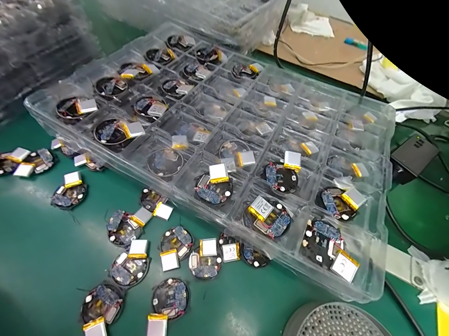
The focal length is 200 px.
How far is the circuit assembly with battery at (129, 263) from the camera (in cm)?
24.8
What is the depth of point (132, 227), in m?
0.265
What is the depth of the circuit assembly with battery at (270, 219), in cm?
22.0
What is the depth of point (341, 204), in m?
0.231
